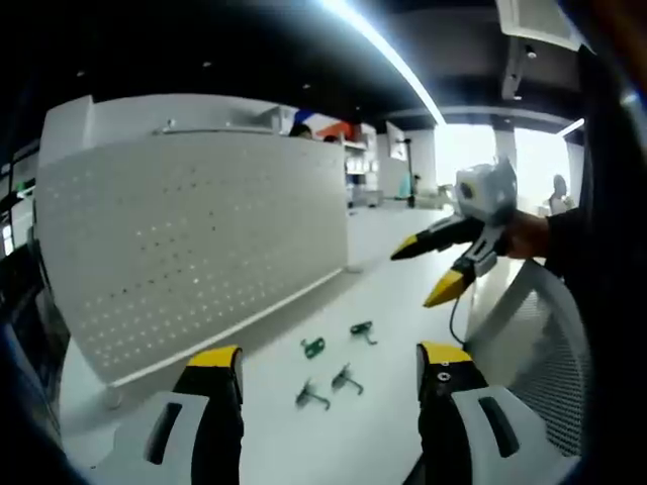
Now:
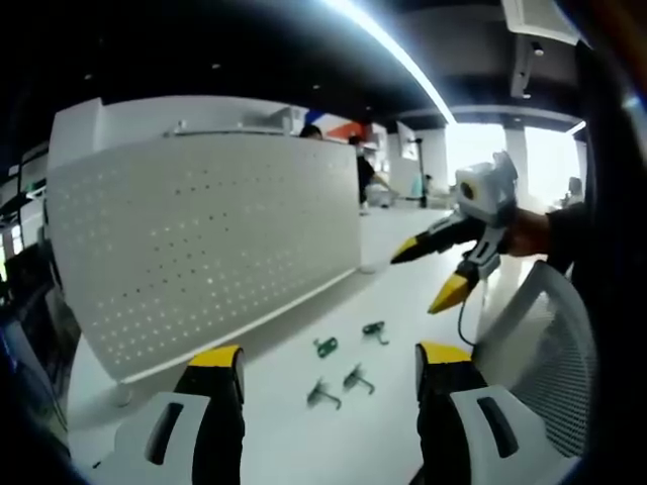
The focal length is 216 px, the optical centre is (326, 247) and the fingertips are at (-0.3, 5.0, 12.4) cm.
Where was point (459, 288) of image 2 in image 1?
[453, 284]
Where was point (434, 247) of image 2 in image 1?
[433, 245]
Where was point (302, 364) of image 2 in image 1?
[290, 365]
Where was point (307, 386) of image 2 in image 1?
[295, 387]
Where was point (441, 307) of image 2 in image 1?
[435, 302]
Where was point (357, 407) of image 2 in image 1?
[346, 408]
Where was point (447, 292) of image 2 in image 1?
[441, 288]
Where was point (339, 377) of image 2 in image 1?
[327, 378]
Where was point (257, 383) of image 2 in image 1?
[245, 384]
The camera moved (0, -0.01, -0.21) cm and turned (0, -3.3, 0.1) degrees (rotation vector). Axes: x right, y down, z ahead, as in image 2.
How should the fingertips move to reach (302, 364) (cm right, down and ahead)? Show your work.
Match in image 1: (290, 365)
Lens distortion: too large to triangulate
Depth by eye ≈ 30.0 cm
Right of the camera ≈ -3.8 cm
Down from the camera ≈ 18.3 cm
From the fingertips = (right, down, depth) - fingertips = (-3.8, 18.3, 30.0) - (-0.3, 5.0, 12.4) = (-3.5, 13.3, 17.6) cm
Is that point where the fingertips would close? no
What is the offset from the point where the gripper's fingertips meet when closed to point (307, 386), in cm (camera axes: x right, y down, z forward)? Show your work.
Match in image 1: (295, 387)
Lens distortion: too large to triangulate
Depth by eye ≈ 25.4 cm
Right of the camera ≈ -2.7 cm
Down from the camera ≈ 19.5 cm
From the fingertips = (right, down, depth) - fingertips = (-2.7, 19.5, 25.4) - (-0.3, 5.0, 12.4) = (-2.4, 14.5, 13.0) cm
Is that point where the fingertips would close? no
